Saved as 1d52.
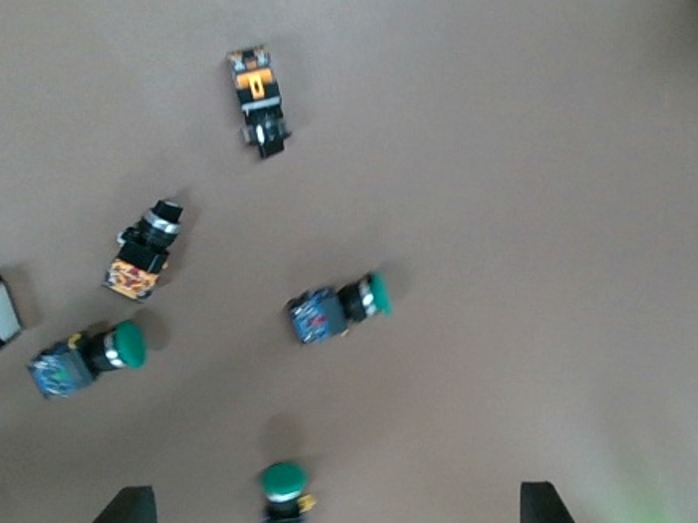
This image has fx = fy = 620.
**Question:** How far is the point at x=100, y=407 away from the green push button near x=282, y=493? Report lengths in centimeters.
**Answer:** 17.0cm

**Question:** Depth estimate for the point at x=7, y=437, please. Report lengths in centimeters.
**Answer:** 52.1cm

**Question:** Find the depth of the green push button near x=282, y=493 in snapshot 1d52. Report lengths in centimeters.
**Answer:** 53.4cm

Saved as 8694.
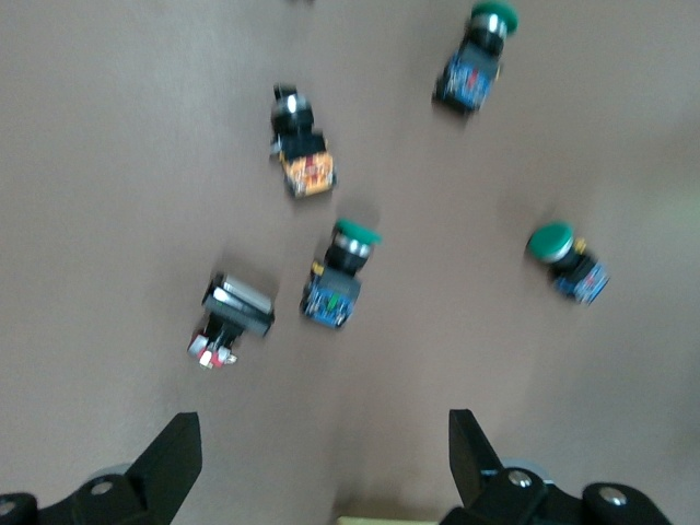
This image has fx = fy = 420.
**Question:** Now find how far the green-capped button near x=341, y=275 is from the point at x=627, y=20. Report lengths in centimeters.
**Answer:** 35.7cm

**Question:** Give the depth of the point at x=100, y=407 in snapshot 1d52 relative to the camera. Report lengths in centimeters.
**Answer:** 52.4cm

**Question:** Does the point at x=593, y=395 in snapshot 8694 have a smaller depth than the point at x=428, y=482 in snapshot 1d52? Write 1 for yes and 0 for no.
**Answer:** 1

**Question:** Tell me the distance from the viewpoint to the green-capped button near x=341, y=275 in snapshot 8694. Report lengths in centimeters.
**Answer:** 31.7cm

